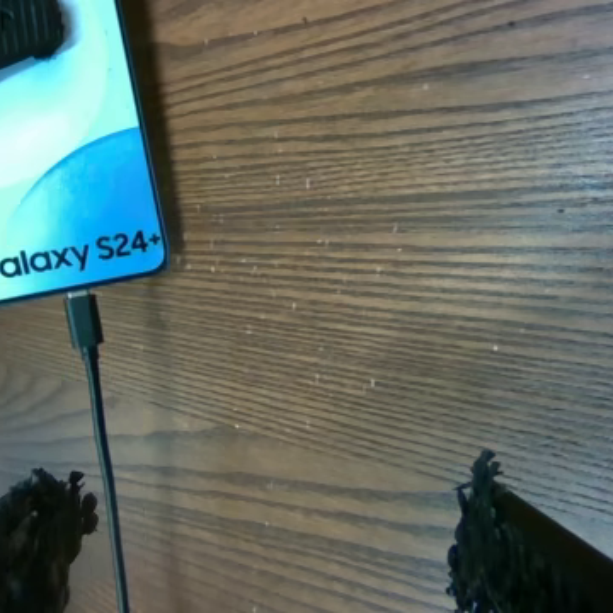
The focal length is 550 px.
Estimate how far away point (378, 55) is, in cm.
16.5
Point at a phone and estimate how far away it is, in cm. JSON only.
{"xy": [34, 130], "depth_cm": 20.3}
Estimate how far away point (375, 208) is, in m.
0.17
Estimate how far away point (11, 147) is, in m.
0.20
